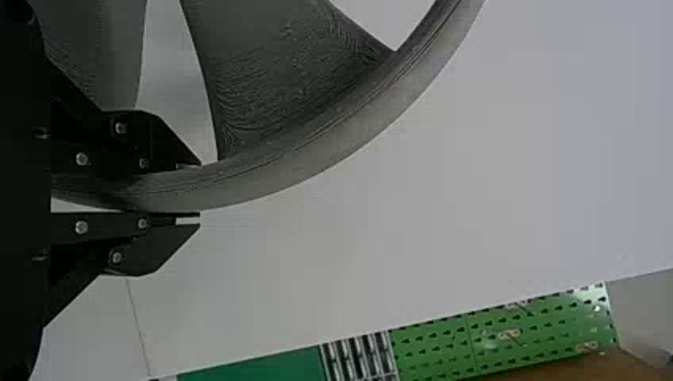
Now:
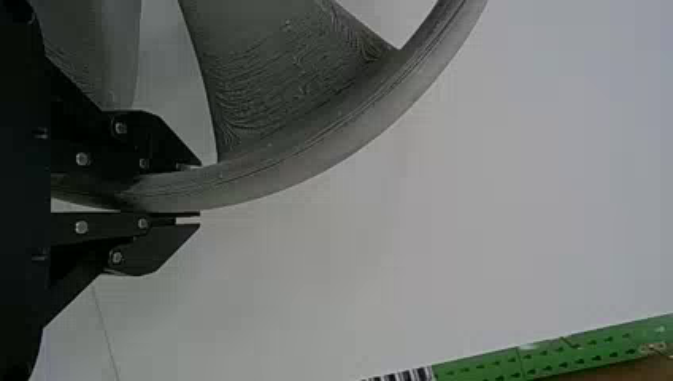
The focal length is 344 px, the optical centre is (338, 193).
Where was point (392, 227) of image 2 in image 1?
[357, 231]
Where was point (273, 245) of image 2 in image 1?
[269, 241]
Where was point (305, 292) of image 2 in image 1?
[291, 277]
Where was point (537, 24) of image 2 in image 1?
[461, 94]
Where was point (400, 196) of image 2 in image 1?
[363, 209]
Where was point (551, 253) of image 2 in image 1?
[466, 253]
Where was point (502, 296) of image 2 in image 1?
[432, 282]
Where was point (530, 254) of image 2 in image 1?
[452, 253]
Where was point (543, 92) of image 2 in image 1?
[464, 141]
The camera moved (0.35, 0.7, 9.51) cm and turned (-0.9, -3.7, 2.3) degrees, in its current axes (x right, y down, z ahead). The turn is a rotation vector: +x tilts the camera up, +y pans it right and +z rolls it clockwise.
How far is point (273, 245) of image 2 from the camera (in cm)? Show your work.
Match in image 1: (269, 241)
Lens distortion: small
Corrected for the turn = (269, 241) rotated by (0.9, 3.7, -2.3) degrees = (294, 237)
Disparity in x = 294 - 273 = 21 px
Pixels from centre = 294 - 338 = -44 px
Depth = (focal length * move right - pixels from centre * move ahead) / disparity = (344 * 0.35 - (-44) * 9.51) / 21 = (120.4 - (-418.44)) / 21 = 538.84 / 21 = 25.7 cm
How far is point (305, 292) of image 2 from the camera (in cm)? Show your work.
Match in image 1: (291, 277)
Lens distortion: small
Corrected for the turn = (291, 277) rotated by (0.9, 3.7, -2.3) degrees = (317, 272)
Disparity in y = 272 - 292 = -20 px
Pixels from centre = 272 - 193 = 79 px
Depth = (focal length * move down - pixels from centre * move ahead) / disparity = (344 * 0.7 - 79 * 9.51) / (-20) = (240.8 - 751.29) / (-20) = -510.49 / (-20) = 25.5 cm
